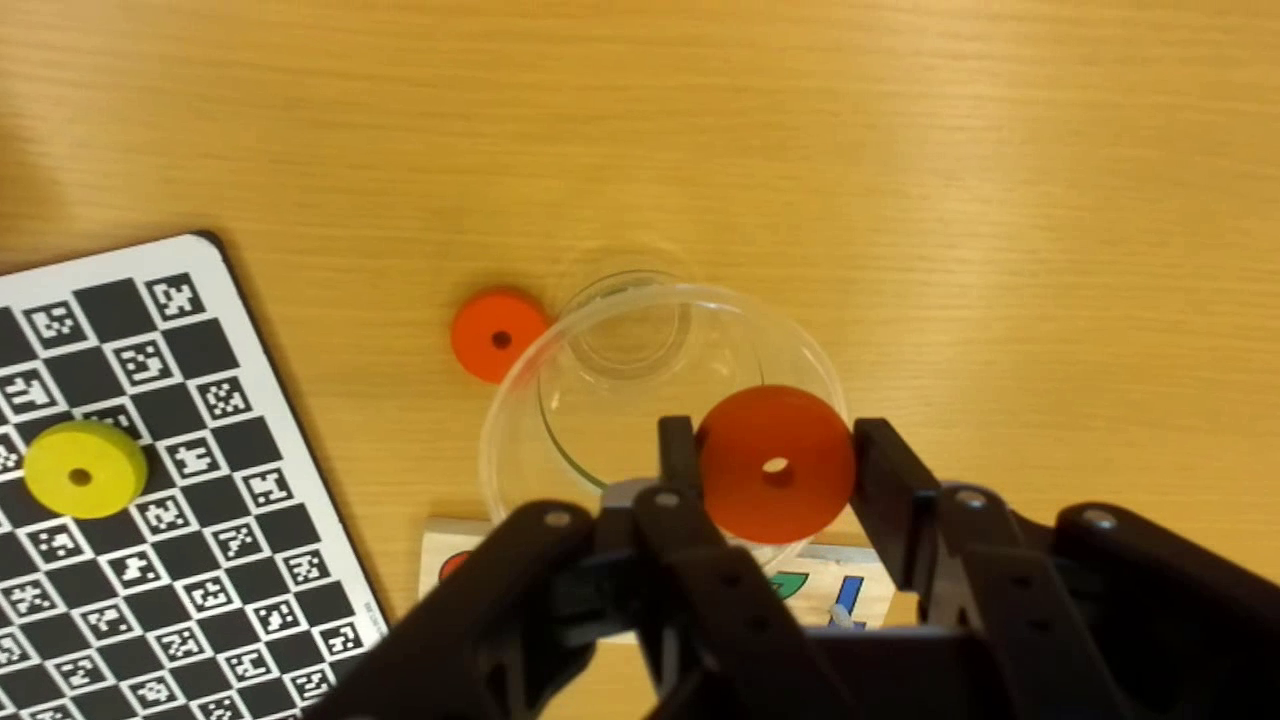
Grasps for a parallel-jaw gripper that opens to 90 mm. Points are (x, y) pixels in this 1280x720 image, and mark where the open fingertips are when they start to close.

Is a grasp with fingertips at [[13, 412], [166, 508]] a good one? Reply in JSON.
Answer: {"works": true}

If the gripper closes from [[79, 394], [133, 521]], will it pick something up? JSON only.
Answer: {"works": true}

